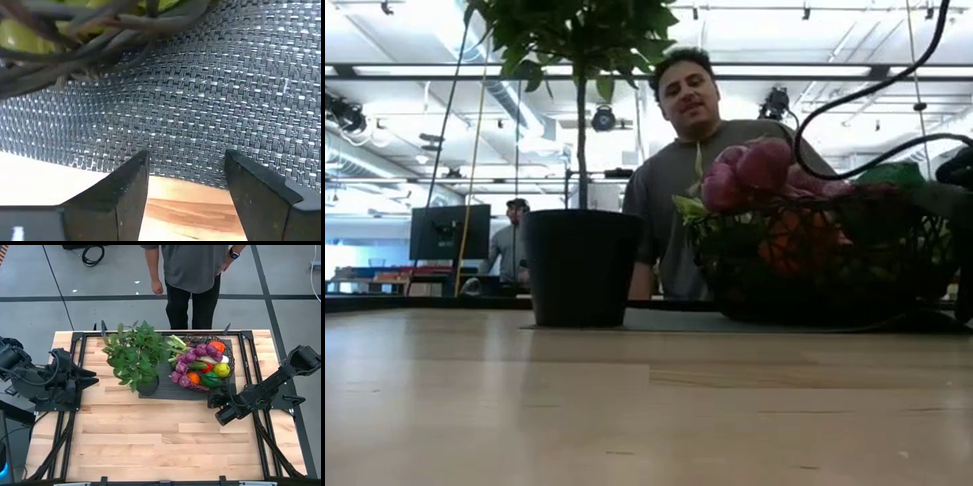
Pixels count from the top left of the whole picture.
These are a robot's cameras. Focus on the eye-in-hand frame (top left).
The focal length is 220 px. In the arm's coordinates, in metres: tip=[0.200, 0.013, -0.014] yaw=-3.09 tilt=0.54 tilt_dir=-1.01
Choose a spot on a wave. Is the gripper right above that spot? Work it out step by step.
Wave: at (157, 87)
Where the gripper would land: (191, 158)
Offset right in the picture ≈ -0.019 m
Offset up in the picture ≈ 0.039 m
Picture right, in the arm's axes = (cos(yaw), sin(yaw)) = (cos(-3.09), sin(-3.09)) = (-0.999, -0.052)
Picture up, in the arm's axes = (-sin(yaw), cos(yaw)) = (0.052, -0.999)
Move = offset right × picture right + offset up × picture up = -0.019 × (-0.999, -0.052) + 0.039 × (0.052, -0.999) = (0.021, -0.038) m
Target = tip + move = (0.200, 0.013) + (0.021, -0.038) = (0.221, -0.025) m
Length of the move = √(0.021² + (-0.038)²) = 0.043 m
Lined up (within 0.02 m)? 0.043 ≥ 0.02, so no
